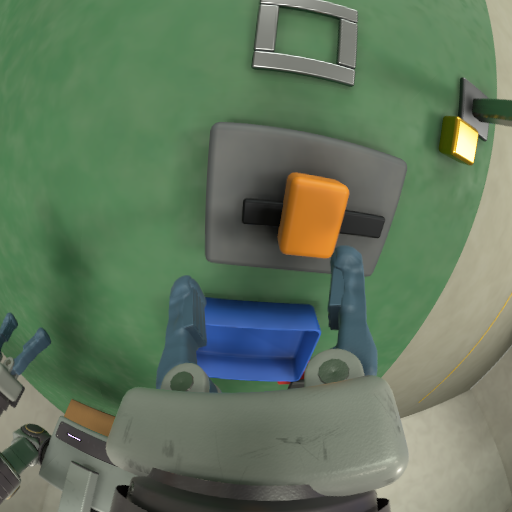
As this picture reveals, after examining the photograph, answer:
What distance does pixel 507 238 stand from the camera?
114.0cm

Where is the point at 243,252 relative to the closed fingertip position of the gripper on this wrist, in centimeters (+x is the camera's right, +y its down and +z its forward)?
(-1.6, -1.5, 8.1)

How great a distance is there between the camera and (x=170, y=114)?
17.7 centimetres

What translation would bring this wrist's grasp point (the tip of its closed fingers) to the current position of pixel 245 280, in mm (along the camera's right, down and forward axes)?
(-17, 19, 152)

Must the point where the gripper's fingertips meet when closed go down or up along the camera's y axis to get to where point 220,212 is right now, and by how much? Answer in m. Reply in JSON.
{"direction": "up", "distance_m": 0.048}

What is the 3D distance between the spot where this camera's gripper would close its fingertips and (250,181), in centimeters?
8.7

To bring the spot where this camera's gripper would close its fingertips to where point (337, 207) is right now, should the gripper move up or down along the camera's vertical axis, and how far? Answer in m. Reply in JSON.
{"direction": "up", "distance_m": 0.047}

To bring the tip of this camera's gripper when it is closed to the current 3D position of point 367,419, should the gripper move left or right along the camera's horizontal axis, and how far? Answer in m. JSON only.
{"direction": "right", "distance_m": 0.017}

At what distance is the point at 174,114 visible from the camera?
6.99 inches

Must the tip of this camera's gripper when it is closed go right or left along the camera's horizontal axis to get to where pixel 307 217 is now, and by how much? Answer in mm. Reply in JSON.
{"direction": "right", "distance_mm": 33}

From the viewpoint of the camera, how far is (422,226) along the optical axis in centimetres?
23.5

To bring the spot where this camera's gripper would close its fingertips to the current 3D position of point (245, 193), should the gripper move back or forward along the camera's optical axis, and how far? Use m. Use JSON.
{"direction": "forward", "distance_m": 0.054}

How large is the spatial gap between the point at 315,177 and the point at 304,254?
0.06 m

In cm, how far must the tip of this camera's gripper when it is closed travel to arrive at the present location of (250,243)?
8.0

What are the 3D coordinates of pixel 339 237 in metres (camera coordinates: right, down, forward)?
(0.077, -0.017, 0.195)

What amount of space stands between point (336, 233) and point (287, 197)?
4.6 centimetres

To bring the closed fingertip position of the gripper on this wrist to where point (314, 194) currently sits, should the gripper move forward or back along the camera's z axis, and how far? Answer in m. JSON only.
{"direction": "forward", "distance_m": 0.024}

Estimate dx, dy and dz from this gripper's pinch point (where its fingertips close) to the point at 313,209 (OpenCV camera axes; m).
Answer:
(0.037, -0.045, 0.030)

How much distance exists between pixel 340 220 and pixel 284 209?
0.142 feet

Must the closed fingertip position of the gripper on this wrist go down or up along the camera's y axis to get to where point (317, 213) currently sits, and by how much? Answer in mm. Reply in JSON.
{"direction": "up", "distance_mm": 42}
